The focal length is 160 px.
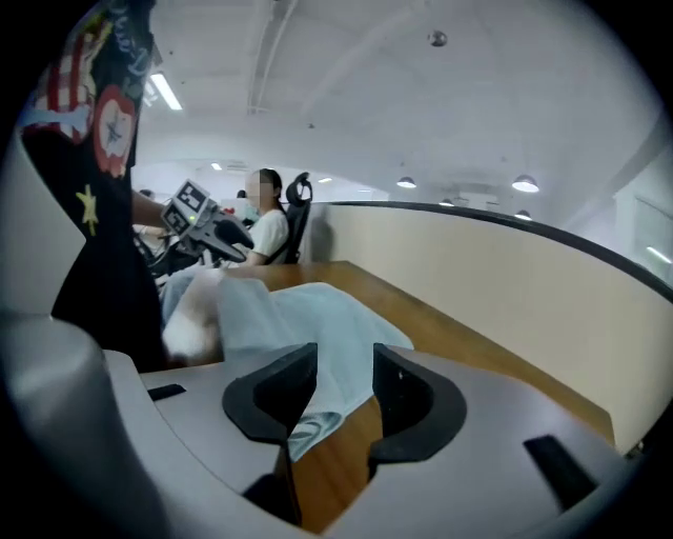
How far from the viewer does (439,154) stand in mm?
3043

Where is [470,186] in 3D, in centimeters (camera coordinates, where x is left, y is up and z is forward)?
(-365.3, 232.6, 352.8)

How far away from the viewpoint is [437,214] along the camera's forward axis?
37.7 centimetres

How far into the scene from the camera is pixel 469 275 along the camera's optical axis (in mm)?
320

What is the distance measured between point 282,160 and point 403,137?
114.50 inches

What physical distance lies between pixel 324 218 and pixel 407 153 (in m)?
4.18

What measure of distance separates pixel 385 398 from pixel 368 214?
604 mm

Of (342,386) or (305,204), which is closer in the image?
(342,386)

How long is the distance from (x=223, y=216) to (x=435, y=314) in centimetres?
56.8

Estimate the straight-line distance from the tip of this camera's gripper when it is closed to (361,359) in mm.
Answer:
148

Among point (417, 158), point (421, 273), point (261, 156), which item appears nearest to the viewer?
point (421, 273)

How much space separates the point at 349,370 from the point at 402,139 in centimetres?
458.4

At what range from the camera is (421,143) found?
9.784ft

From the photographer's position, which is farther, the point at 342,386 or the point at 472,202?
the point at 472,202

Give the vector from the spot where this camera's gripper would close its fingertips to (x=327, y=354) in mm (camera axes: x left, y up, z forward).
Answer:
(17, -79, 117)

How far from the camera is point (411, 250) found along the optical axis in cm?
45.8

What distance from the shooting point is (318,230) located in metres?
1.00

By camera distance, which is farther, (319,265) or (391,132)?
(391,132)

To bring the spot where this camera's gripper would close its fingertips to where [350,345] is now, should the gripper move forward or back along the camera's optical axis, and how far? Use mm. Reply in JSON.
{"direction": "forward", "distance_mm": 141}

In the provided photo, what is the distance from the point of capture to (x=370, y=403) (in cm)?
15.6

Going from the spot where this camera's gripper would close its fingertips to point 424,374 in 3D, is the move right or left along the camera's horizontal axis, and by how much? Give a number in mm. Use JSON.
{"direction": "right", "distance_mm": 46}

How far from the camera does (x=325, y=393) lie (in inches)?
6.41

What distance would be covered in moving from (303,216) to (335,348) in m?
0.64

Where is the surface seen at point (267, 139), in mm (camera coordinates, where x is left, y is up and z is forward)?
(1656, 2816, 2722)

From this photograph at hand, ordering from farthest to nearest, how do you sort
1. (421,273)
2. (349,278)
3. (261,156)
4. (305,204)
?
1. (261,156)
2. (305,204)
3. (349,278)
4. (421,273)

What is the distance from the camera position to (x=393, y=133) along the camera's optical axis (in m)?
2.99

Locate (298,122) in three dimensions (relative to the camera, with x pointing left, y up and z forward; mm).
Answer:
(986, 3180, 2683)
